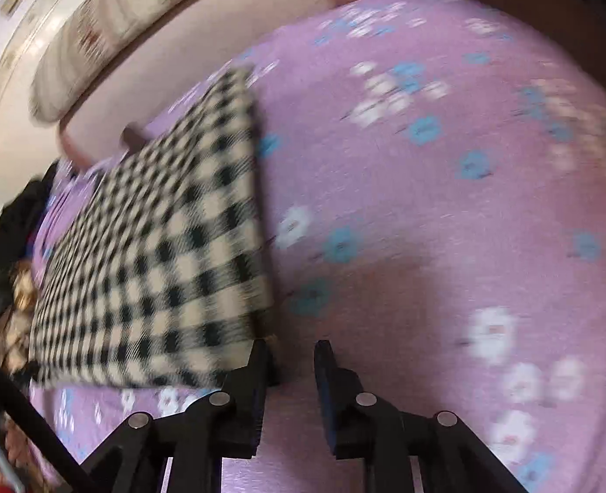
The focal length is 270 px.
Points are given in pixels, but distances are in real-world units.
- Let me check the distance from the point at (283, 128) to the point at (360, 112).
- 0.068 metres
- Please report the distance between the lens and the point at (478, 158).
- 0.132 metres
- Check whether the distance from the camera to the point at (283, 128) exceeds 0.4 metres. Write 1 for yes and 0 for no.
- 0
